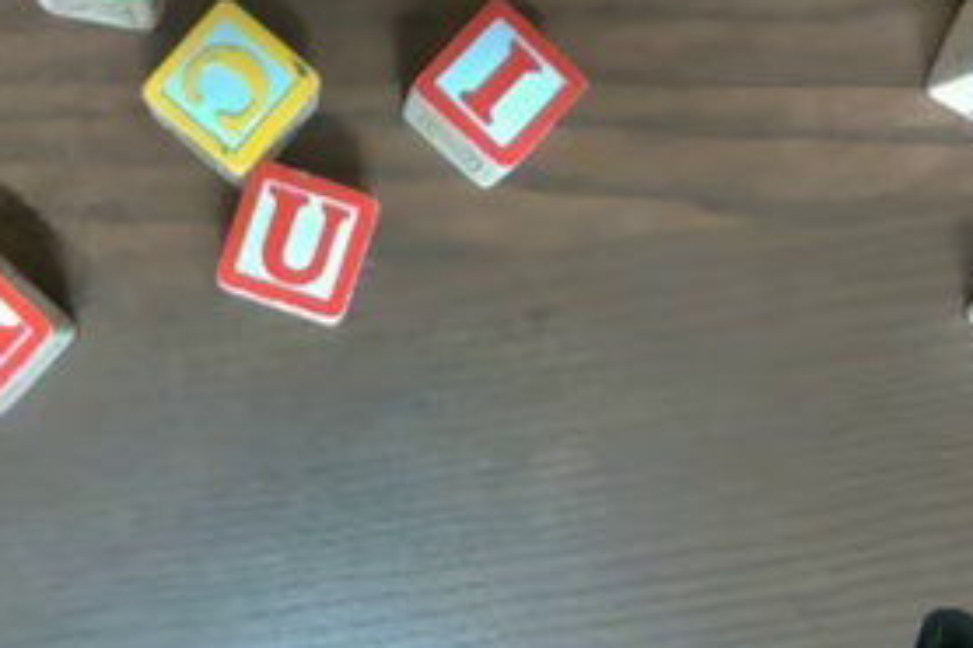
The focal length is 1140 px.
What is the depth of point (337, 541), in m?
0.284
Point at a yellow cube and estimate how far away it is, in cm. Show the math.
Location: (232, 85)
Edges: (179, 42), (288, 141)
Size in the image = sqrt((288 - 179)^2 + (141 - 42)^2) = 147 px
True size ≈ 3.3 cm
Depth = focal length * true size / size in the image = 1140 * 3.3 / 147 = 25.6 cm
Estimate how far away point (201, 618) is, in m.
0.280
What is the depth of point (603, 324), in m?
0.293
